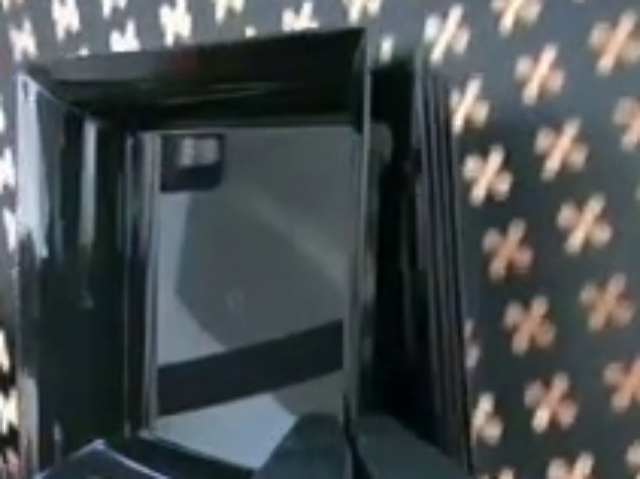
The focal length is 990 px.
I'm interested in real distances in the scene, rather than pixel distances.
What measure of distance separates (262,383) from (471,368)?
0.100 ft

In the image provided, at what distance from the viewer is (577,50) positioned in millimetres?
142

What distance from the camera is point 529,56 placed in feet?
0.477

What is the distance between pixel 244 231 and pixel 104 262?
0.80 inches

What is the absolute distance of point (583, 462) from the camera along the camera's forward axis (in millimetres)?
136

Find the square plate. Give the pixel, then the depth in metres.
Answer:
(232, 283), 0.142 metres

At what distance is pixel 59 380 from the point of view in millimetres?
134

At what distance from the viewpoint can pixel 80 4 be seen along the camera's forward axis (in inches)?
7.41

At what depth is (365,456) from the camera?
0.092 metres

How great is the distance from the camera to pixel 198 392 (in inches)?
5.60

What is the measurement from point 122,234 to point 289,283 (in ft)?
0.084

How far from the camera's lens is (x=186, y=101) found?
134 mm

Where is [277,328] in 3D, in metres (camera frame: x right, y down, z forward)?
(-0.006, 0.013, 0.139)

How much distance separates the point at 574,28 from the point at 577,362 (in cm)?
4.7

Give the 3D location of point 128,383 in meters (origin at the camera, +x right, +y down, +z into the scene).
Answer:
(-0.028, 0.021, 0.142)
